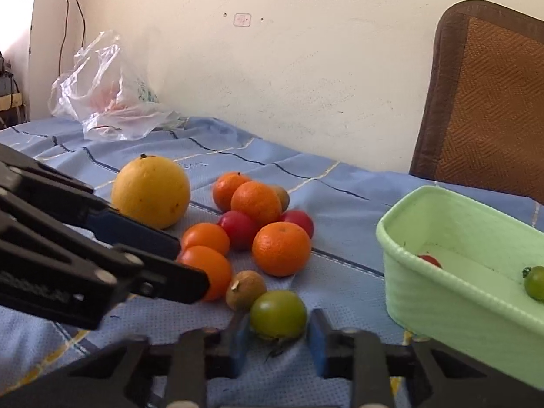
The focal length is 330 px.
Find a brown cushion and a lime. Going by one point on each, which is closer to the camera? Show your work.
Brown cushion: pixel (523, 116), depth ≈ 31.1 cm
Lime: pixel (279, 313), depth ≈ 15.3 cm
Depths: 15.3 < 31.1
Answer: lime
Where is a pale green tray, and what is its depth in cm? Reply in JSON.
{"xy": [475, 305], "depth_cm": 14.0}
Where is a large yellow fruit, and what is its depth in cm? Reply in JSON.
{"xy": [151, 191], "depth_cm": 21.4}
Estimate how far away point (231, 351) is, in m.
0.094
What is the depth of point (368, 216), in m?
0.319
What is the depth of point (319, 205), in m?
0.321
